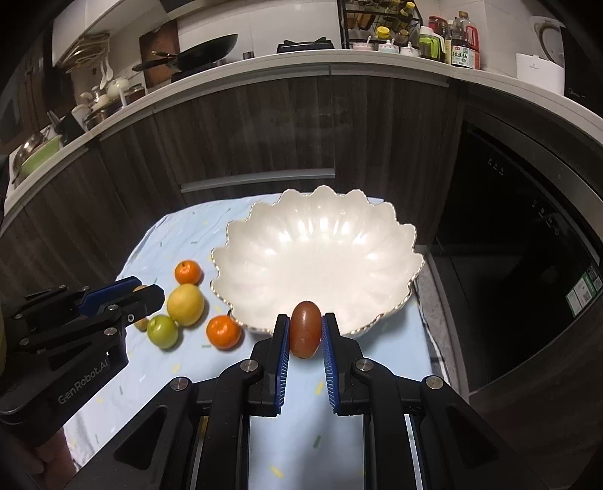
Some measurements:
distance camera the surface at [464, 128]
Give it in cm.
48.6 centimetres
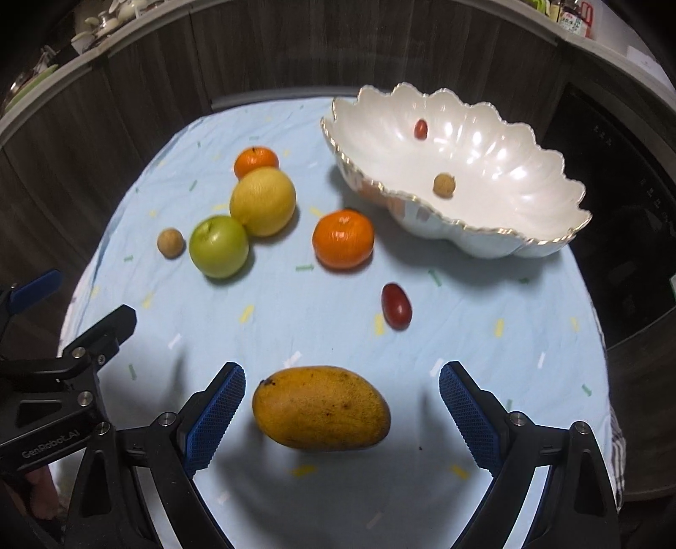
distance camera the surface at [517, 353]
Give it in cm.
16.6 centimetres
